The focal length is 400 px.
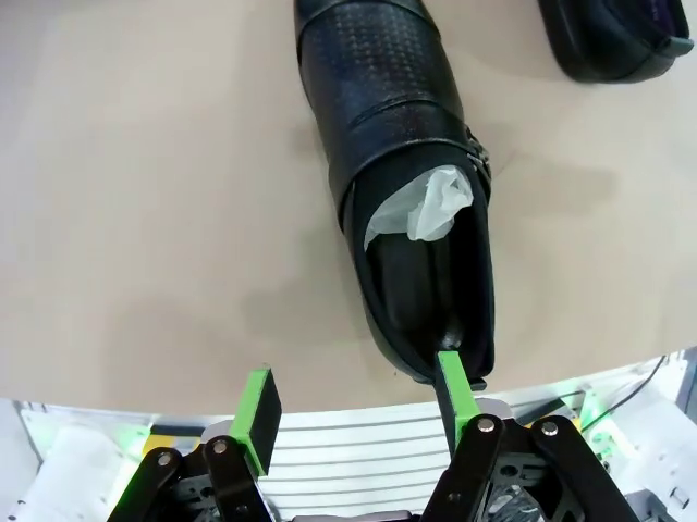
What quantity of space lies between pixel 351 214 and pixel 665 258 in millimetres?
315

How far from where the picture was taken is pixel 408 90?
171 millimetres

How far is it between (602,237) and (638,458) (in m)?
0.370

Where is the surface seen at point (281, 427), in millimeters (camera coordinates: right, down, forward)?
(-84, 198, 457)

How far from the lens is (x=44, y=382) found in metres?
0.271

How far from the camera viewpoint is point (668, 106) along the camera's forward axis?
0.804 feet

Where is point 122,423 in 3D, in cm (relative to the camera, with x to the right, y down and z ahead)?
(-30.0, 20.7, 43.5)

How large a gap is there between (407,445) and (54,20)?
0.587 metres

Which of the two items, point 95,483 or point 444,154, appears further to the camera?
point 95,483

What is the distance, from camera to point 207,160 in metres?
0.237

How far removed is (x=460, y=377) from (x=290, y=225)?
162mm

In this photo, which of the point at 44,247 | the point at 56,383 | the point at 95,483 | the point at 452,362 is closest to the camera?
the point at 452,362

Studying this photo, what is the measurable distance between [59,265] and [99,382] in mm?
102

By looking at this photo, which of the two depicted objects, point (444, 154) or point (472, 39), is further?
point (472, 39)

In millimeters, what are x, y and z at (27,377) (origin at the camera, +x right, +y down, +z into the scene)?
(-298, 103, 269)

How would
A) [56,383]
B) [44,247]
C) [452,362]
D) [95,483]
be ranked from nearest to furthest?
[452,362], [44,247], [56,383], [95,483]

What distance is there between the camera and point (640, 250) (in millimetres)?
279

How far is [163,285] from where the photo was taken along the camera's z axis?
25.7cm

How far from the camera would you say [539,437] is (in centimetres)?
9.0

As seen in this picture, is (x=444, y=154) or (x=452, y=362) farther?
(x=444, y=154)

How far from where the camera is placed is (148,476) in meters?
0.083

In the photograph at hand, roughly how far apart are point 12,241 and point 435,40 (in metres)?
0.342

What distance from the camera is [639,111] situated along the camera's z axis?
0.807 ft
